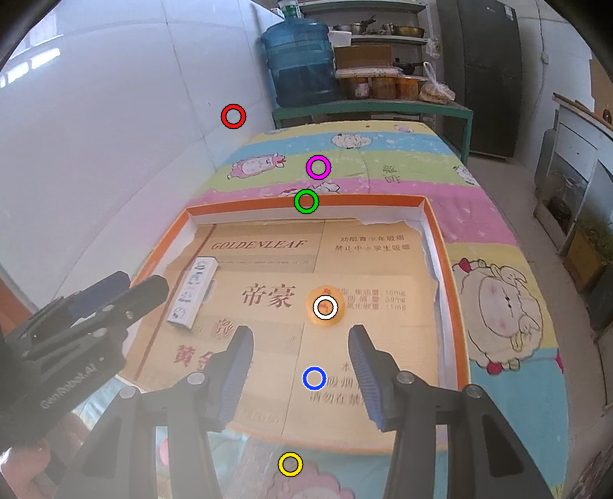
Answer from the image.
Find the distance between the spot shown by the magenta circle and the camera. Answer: 39.5 cm.
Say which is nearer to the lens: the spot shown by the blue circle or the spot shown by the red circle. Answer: The spot shown by the blue circle.
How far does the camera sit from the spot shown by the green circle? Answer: 26.7 cm.
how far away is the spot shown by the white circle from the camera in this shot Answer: 17.6 cm.
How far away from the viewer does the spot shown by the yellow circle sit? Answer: 10.7 cm.
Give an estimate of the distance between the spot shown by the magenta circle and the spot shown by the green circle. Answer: 15.5 cm.
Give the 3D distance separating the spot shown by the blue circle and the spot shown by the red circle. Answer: 66.2 cm.
